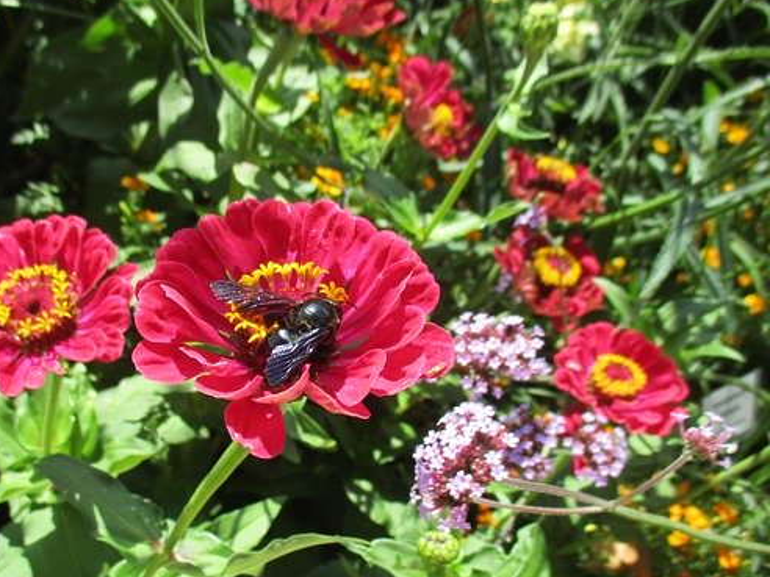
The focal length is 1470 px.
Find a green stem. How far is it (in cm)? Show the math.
Location: (479, 150)
Endpoints: (420, 246), (539, 55)
Apparent span = sqrt((539 - 420)^2 + (246 - 55)^2) = 225 px
True span: about 6.1 cm
Depth = focal length * true span / apparent span = 1470 * 6.1 / 225 = 39.9 cm
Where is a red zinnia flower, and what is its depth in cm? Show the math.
Location: (274, 319)
Endpoints: (136, 313), (449, 338)
Apparent span = sqrt((449 - 136)^2 + (338 - 313)^2) = 314 px
True span: about 6.7 cm
Depth = focal length * true span / apparent span = 1470 * 6.7 / 314 = 31.4 cm
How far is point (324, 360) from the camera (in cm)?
31.7
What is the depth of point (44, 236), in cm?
39.2
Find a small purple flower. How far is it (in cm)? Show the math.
Location: (459, 463)
Endpoints: (431, 515), (490, 407)
Apparent span = sqrt((490 - 431)^2 + (515 - 407)^2) = 123 px
True span: about 3.0 cm
Depth = focal length * true span / apparent span = 1470 * 3.0 / 123 = 35.9 cm
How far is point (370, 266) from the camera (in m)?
0.321
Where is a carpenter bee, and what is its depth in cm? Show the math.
Location: (290, 330)
Endpoints: (213, 282), (327, 354)
Apparent span = sqrt((327 - 213)^2 + (354 - 282)^2) = 135 px
True span: about 2.9 cm
Depth = focal length * true span / apparent span = 1470 * 2.9 / 135 = 31.6 cm
